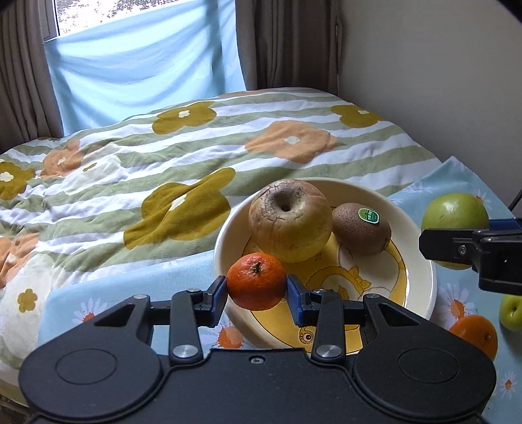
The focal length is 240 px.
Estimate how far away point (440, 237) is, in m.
0.104
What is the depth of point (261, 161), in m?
0.636
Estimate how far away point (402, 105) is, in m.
0.860
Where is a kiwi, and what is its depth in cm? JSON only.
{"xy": [360, 228], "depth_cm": 20.8}
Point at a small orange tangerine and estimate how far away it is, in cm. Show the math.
Location: (256, 280)
Opposite edges: (251, 253), (262, 310)
Size in the image = sqrt((262 - 251)^2 + (310 - 253)^2) = 58 px
True size: about 3.5 cm
Distance = focal length * true size / size in the image = 240 * 3.5 / 58 = 14.5 cm
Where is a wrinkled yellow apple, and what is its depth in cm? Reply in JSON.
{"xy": [289, 220], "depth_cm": 18.5}
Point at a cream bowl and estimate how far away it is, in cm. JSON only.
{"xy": [421, 293], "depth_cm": 17.3}
